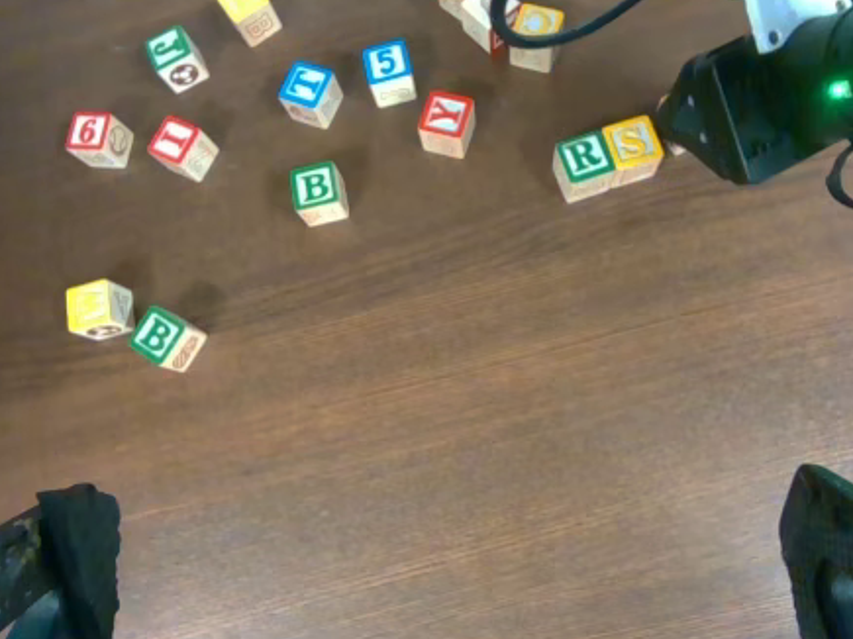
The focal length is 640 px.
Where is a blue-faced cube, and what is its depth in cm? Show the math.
Pixel: (387, 57)
Edges: (382, 43), (397, 102)
Span in pixels = √((397 - 382)² + (102 - 43)²) = 61 px
True span ≈ 4.0 cm
Depth = focal length × true span / span in pixels = 640 × 4.0 / 61 = 42.0 cm
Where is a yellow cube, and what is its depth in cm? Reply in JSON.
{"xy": [244, 0], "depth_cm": 46.5}
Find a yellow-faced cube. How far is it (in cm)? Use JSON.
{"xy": [100, 300], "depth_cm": 41.5}
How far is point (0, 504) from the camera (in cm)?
42.2
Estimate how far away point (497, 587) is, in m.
0.371
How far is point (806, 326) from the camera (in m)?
0.385
